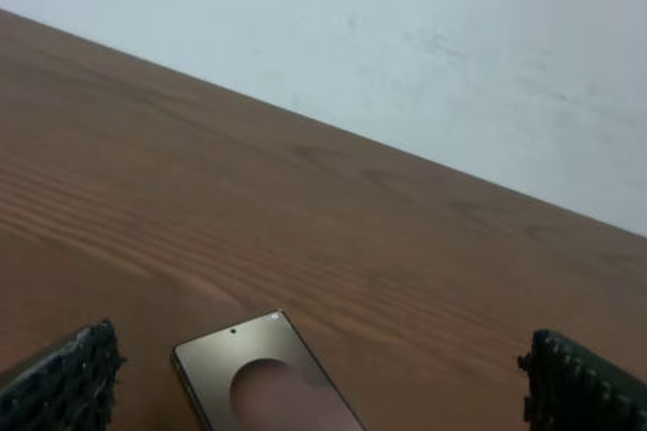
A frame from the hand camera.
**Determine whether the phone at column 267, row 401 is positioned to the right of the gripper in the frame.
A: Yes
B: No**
B

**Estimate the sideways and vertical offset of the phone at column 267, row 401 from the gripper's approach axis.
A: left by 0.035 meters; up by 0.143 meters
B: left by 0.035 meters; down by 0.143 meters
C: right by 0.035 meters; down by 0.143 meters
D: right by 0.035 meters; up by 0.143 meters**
B

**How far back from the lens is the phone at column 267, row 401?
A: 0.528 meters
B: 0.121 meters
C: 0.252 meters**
C

